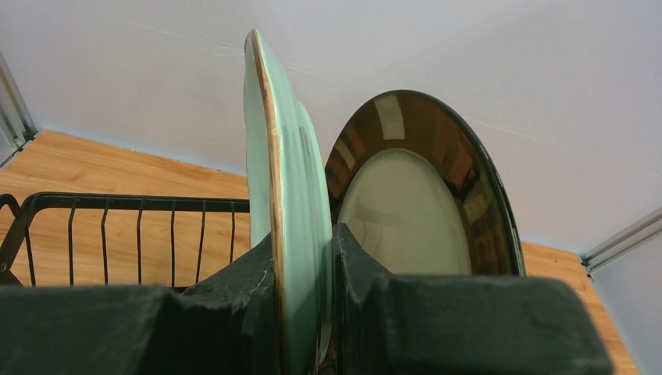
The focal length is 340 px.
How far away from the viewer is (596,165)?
0.59m

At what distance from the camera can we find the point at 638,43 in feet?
1.45

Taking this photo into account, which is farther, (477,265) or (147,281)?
(147,281)

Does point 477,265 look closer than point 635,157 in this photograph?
Yes

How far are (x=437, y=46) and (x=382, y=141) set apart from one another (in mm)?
313

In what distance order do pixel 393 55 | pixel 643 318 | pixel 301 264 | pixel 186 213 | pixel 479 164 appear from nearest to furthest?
pixel 301 264
pixel 479 164
pixel 393 55
pixel 186 213
pixel 643 318

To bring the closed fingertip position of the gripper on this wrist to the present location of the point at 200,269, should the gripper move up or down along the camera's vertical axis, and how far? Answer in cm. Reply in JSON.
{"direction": "down", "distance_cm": 10.5}

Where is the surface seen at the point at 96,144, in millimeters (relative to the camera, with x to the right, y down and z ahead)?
(-410, -72, 589)

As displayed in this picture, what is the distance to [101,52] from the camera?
482mm

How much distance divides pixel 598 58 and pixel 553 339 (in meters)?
0.59

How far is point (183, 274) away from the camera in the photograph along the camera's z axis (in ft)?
1.58

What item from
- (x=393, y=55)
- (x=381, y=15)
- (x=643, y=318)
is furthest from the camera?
(x=643, y=318)

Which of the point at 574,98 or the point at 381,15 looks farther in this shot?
the point at 574,98

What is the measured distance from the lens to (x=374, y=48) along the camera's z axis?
1.516 feet

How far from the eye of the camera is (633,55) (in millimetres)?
453

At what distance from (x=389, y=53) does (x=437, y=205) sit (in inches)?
14.07

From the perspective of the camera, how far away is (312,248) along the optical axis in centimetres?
10.4

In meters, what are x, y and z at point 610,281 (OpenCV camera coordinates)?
(0.624, 0.212, 0.731)

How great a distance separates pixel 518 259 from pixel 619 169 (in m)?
0.67

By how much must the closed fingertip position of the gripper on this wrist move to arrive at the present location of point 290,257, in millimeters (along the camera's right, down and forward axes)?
(-5, 3, -52)

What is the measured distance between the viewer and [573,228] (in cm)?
71.4

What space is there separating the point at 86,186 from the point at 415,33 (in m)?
0.55

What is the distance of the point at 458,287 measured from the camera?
3.4cm

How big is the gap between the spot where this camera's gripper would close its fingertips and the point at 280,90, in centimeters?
6.2

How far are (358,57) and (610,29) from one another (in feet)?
1.07

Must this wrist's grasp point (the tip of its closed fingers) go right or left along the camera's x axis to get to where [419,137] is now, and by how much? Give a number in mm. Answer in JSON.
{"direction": "right", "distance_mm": 54}

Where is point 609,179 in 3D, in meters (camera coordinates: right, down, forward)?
(0.518, -0.012, 0.610)
